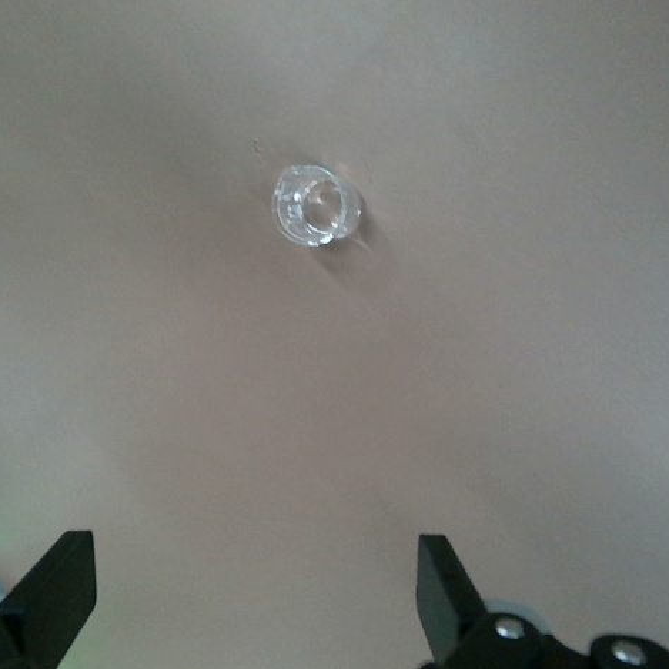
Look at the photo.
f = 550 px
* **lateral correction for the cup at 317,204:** Right.
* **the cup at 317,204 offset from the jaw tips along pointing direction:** 254 millimeters.
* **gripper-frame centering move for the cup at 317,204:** 28 millimeters right, 133 millimeters up.
